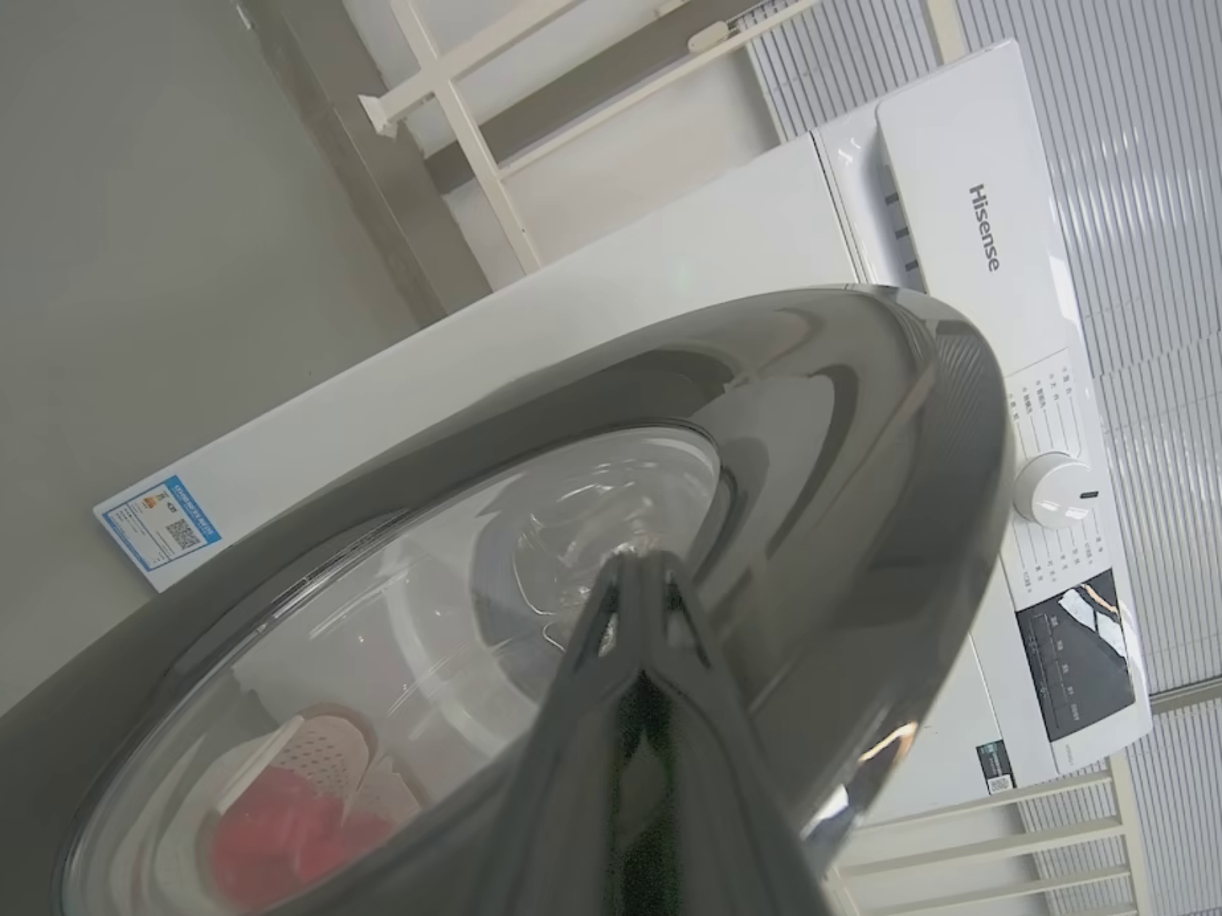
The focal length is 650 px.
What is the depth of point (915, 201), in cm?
34.0
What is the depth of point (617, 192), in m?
0.931
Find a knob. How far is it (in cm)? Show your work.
Location: (1055, 494)
Edge pixels: (1039, 524), (1073, 457)
Span in pixels = sqrt((1073 - 1039)^2 + (524 - 457)^2) = 75 px
Actual span: about 4.8 cm
Distance from the camera = focal length * actual span / span in pixels = 650 * 4.8 / 75 = 41.6 cm
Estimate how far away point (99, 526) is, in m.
0.514
